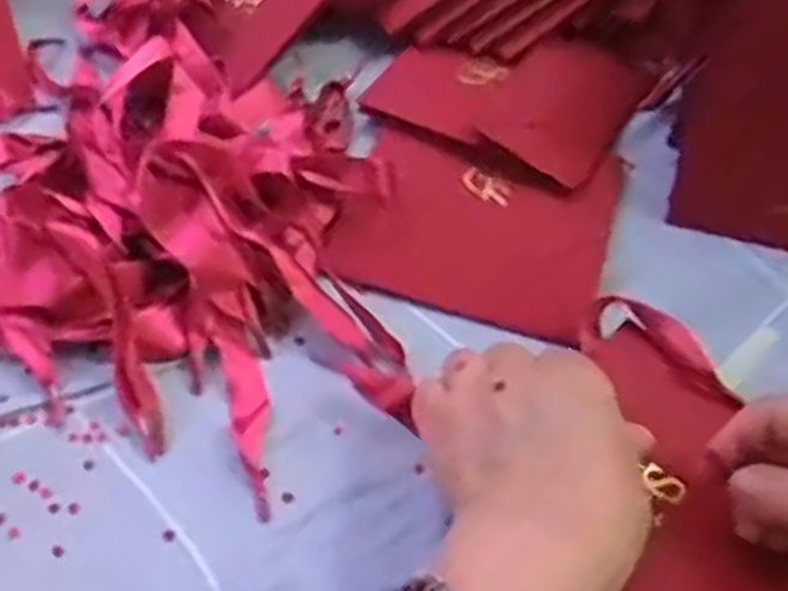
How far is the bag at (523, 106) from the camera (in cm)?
56.2
